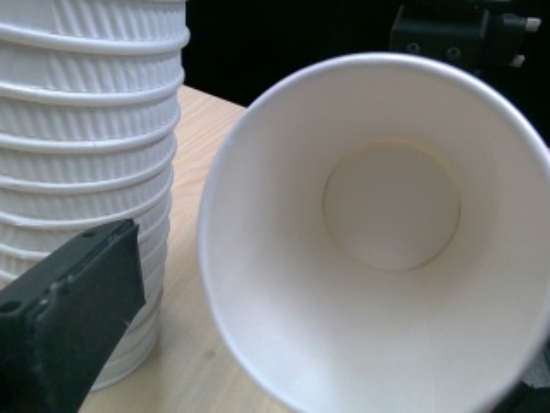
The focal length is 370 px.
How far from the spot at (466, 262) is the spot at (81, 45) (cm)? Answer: 12.5 cm
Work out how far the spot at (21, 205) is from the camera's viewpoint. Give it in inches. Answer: 4.9 in
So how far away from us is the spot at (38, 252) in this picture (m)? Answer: 0.133 m
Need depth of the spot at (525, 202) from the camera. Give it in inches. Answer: 3.4 in
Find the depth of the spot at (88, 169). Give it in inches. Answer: 4.8 in
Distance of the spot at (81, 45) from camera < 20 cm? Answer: yes
